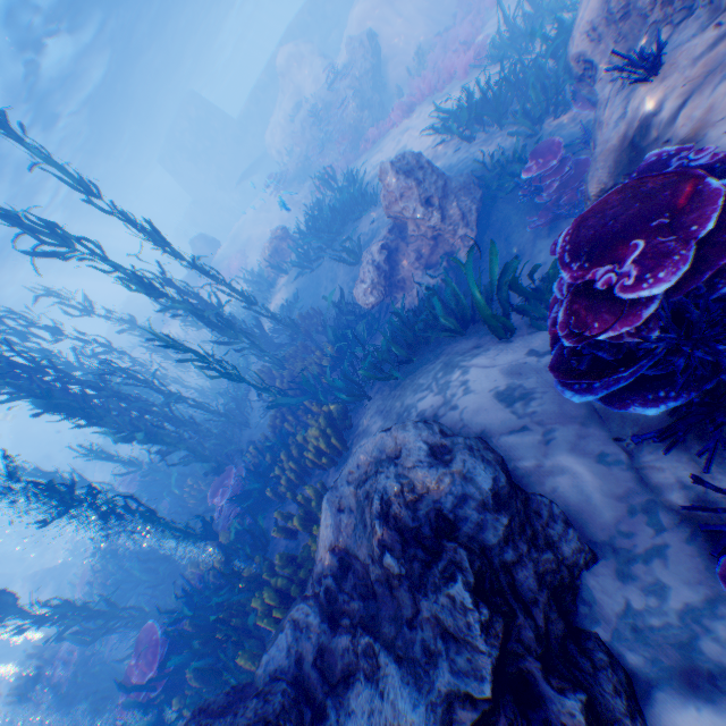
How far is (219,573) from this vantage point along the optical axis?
254 inches

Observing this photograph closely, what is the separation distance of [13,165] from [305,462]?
23.7 metres

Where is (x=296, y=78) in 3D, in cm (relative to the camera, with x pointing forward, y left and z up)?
(2409, 440, 1886)

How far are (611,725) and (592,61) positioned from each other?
8.50 m

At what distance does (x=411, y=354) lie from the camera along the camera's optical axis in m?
7.36

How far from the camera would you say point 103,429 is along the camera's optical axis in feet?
26.1

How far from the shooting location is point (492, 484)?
3.13 meters

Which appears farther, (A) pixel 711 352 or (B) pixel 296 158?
(B) pixel 296 158

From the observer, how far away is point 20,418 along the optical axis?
36469 millimetres

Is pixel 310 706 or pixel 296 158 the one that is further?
pixel 296 158

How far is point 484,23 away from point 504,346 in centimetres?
1696

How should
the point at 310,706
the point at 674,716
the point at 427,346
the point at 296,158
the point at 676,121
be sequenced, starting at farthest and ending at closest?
the point at 296,158 > the point at 427,346 > the point at 676,121 > the point at 310,706 > the point at 674,716

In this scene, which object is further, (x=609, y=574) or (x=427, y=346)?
(x=427, y=346)

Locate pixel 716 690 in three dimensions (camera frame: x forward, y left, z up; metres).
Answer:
(2.21, -2.16, -2.00)

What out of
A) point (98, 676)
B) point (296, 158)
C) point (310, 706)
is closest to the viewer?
point (310, 706)

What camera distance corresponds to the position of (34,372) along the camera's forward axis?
8.02 m

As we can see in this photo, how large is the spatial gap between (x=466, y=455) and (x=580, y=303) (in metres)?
1.66

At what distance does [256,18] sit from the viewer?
173ft

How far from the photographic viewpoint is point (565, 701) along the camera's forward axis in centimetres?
226

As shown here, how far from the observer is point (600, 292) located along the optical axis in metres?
2.68

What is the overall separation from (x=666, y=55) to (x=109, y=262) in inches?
376

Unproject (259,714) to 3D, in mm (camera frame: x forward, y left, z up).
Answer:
(2812, 804, -2720)

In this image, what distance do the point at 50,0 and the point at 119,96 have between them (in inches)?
530
